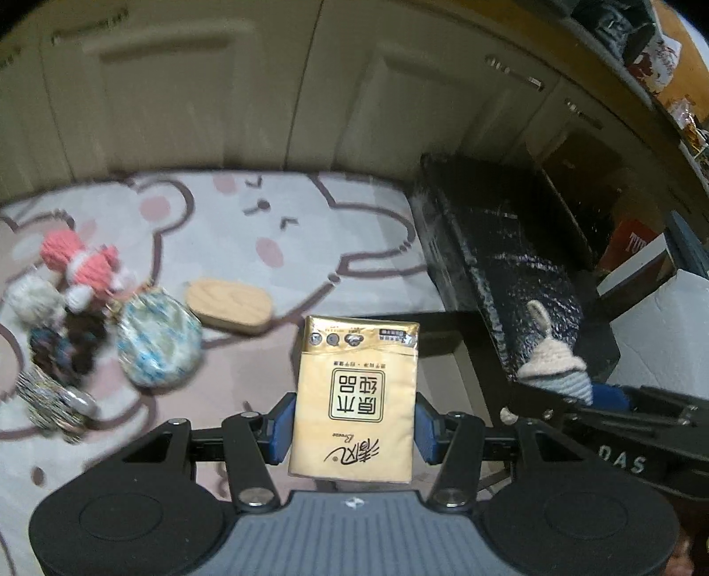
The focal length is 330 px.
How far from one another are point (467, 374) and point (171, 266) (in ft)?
1.134

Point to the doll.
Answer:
(555, 370)

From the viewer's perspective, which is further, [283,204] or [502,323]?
[283,204]

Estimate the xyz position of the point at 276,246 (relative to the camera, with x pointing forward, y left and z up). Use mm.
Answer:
(364, 91, 88)

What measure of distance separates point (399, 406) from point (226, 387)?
209 millimetres

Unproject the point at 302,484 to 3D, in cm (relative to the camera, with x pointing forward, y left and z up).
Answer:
(26.1, 4.7, -14.0)

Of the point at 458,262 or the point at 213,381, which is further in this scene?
the point at 458,262

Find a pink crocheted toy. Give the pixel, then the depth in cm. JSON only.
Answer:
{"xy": [84, 265], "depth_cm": 24.4}

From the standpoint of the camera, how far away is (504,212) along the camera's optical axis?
1.220 feet

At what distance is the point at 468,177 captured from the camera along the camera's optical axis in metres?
0.395

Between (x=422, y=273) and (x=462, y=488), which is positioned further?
(x=422, y=273)

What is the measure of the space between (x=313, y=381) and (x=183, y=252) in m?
0.286

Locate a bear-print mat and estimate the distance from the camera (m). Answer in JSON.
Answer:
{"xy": [288, 247], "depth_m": 0.367}

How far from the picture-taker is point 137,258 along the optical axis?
0.311m

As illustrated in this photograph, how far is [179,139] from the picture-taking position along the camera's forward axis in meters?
0.323

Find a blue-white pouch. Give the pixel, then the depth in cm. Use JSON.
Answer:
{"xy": [157, 346], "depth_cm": 25.9}

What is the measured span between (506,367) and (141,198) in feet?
1.550

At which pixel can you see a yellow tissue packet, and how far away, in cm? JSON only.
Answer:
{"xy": [354, 398], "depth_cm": 12.7}

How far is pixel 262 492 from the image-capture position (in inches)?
2.45

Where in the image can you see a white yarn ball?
[33,297]

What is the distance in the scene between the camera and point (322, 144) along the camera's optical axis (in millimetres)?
389

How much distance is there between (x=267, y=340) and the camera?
31.4cm

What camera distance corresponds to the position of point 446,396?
348mm
